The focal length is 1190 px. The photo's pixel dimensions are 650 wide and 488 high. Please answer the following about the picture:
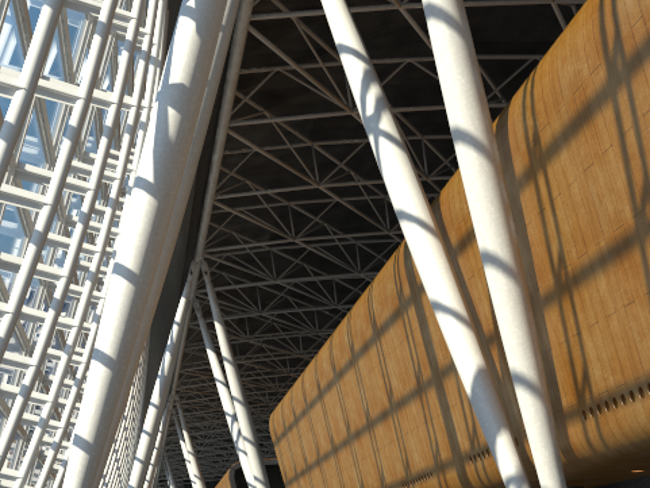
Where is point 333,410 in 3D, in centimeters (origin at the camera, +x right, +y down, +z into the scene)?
(21, 454, 3262)

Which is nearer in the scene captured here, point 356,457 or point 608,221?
point 608,221

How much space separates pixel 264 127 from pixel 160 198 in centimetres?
2643

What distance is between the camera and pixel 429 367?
74.6 ft

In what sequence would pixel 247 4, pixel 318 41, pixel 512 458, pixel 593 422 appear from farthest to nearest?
pixel 318 41 → pixel 247 4 → pixel 512 458 → pixel 593 422

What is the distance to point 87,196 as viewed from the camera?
48.2 ft

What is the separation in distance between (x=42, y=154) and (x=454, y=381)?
8.42 m

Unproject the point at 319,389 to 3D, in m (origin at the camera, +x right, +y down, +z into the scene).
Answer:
(-0.16, 4.13, 33.84)

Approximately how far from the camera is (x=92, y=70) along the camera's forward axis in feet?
40.2

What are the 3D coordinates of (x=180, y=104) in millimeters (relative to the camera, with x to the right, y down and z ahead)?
(-1832, -1731, 15911)

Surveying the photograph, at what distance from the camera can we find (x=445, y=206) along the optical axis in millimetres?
20048

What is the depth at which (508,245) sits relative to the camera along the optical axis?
54.1 ft

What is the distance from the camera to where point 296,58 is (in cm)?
3707

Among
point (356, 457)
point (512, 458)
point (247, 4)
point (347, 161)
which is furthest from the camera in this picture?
point (347, 161)

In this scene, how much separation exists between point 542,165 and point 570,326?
214cm

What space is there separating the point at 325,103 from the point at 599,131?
1069 inches

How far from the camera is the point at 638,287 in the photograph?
13.8 meters

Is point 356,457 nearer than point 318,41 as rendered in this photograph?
Yes

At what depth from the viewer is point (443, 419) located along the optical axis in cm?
2250

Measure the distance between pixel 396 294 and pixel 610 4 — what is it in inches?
442

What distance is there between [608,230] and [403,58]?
23.6 meters

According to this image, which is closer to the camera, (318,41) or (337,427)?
(337,427)

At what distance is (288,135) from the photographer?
43.2 metres
